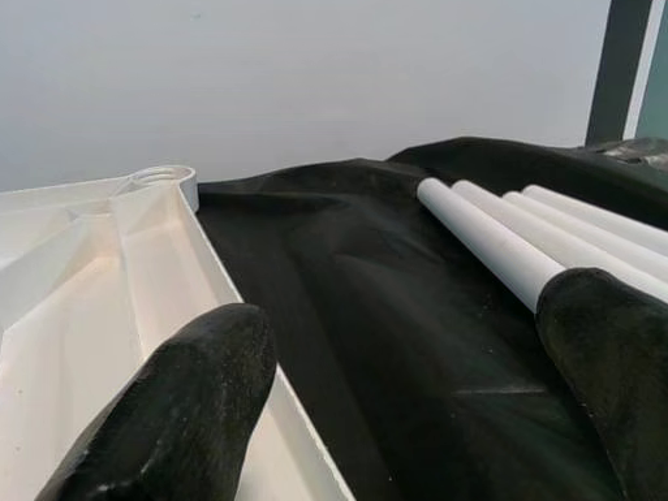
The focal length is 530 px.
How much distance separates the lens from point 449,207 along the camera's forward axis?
38.1 cm

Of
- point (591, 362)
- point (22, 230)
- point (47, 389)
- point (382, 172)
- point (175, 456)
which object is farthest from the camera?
point (382, 172)

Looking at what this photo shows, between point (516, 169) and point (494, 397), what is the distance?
0.284 m

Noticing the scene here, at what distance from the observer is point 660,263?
0.943 ft

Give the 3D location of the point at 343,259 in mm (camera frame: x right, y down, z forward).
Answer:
(6, 6, 344)

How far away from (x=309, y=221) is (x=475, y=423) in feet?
0.740

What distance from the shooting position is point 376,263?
33.9 centimetres

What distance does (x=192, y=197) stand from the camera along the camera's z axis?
14.87 inches

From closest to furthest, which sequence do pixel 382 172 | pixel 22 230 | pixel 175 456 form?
pixel 175 456
pixel 22 230
pixel 382 172

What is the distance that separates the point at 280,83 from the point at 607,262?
435 mm

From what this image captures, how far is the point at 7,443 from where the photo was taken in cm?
20.2

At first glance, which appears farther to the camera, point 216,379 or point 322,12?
point 322,12

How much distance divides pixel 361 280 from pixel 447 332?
0.225 ft

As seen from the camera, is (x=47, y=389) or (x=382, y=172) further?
(x=382, y=172)

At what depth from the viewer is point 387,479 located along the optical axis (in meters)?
0.197

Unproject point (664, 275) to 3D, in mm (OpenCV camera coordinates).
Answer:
(180, 13, 276)

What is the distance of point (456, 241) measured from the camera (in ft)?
1.256

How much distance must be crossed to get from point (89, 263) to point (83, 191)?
45mm

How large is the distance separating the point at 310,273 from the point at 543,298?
24.6cm

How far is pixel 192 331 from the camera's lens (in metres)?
0.083

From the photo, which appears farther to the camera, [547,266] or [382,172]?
[382,172]

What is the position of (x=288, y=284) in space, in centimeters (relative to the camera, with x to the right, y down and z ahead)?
(-2.9, 2.1, 33.7)

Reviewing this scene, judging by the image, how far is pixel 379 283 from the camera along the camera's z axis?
1.022 feet
